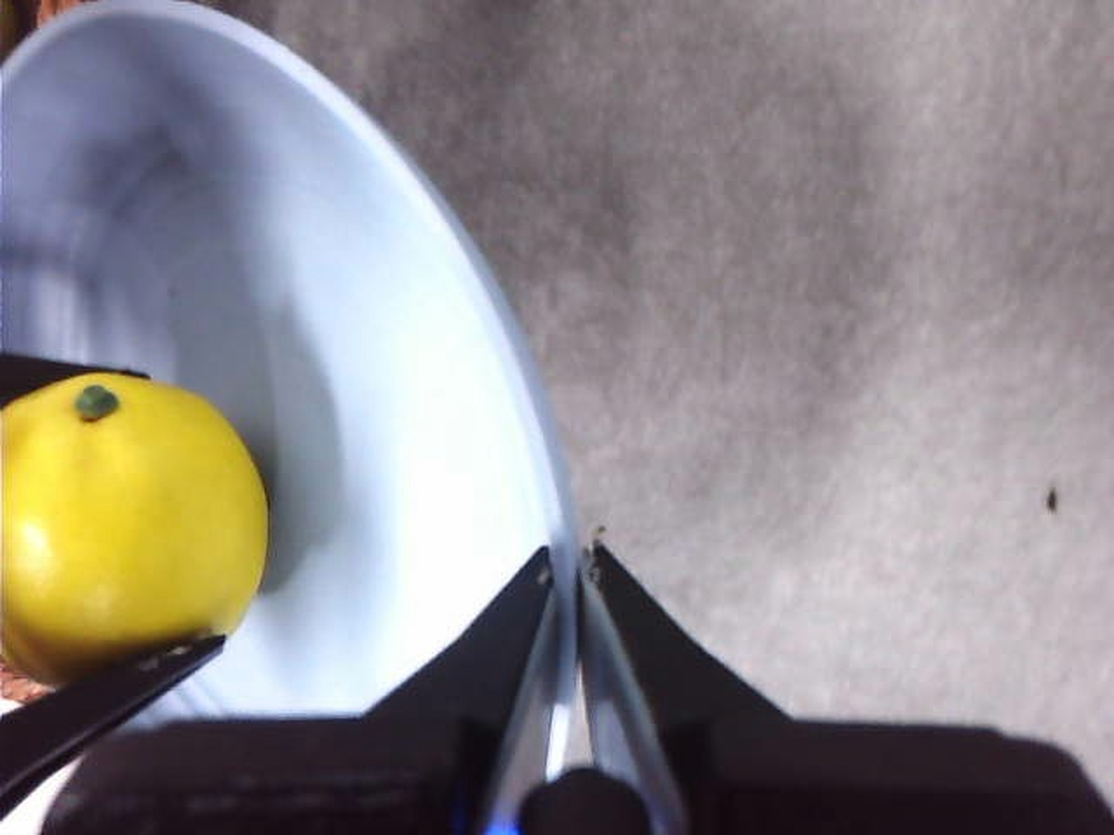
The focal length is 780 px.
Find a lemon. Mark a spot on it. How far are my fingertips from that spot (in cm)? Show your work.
Where the fingertips would meet: at (577, 603), depth ≈ 12.3 cm
Lemon: at (133, 538), depth ≈ 16.2 cm
Forward = object depth - fingertip depth = 16.2 - 12.3 = 3.9 cm
Right of the fingertips ≈ -9.1 cm
Down from the fingertips ≈ -0.4 cm
Total distance = sqrt(forward^2 + right^2 + down^2) = sqrt(3.9^2 + (-9.1)^2 + (-0.4)^2) = 9.9 cm
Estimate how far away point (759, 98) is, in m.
0.20
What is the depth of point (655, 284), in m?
0.22
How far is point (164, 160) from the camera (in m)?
0.17
